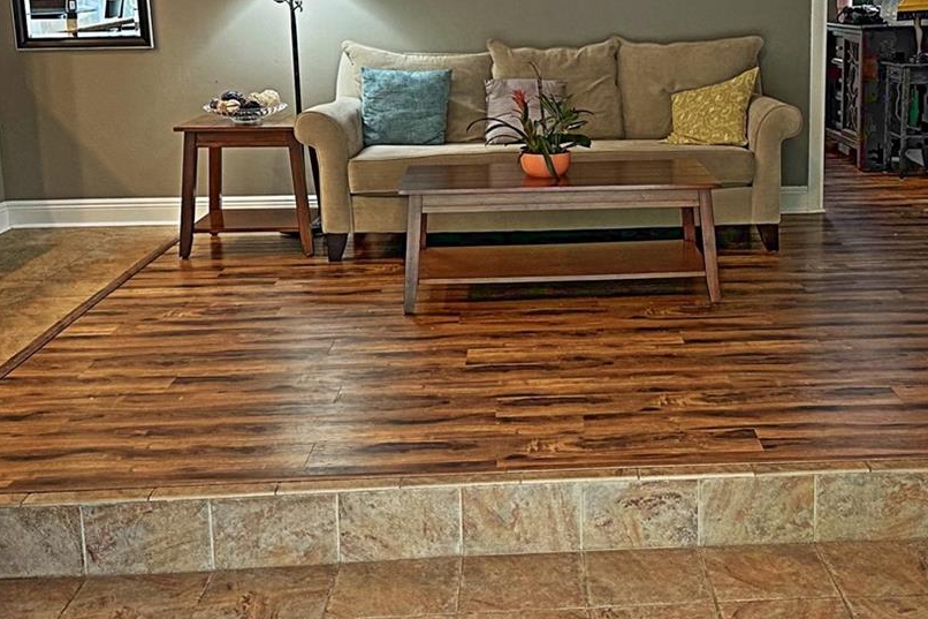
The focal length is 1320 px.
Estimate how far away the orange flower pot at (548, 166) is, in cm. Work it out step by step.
Edge pixels: (519, 164), (572, 163)
Physical span ≈ 21.2 cm
Apparent span = √((572 - 519)² + (164 - 163)²) = 53 px
Depth = focal length · physical span / apparent span = 1320 · 21.2 / 53 = 528.0 cm
